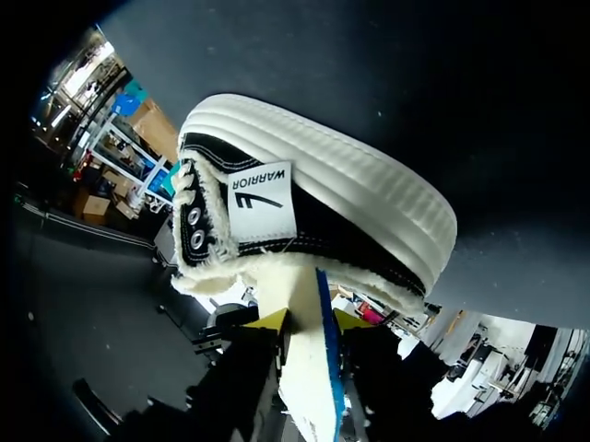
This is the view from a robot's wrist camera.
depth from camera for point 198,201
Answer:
4.3 in or so.
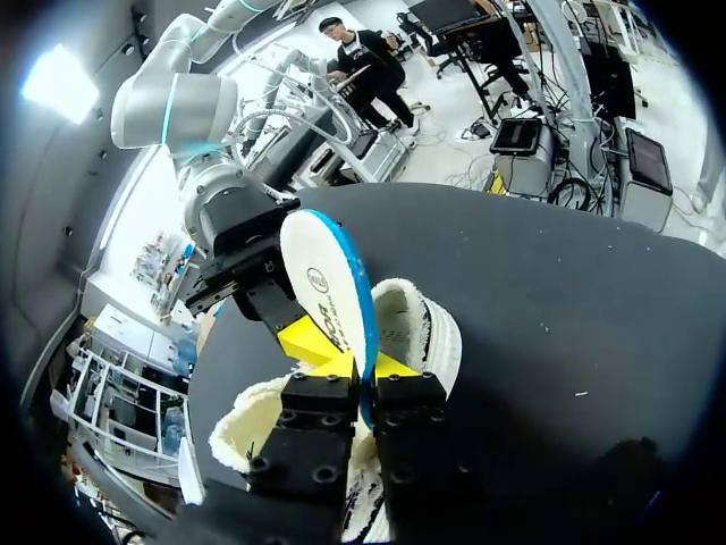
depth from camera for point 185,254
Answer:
128.8 in or so.
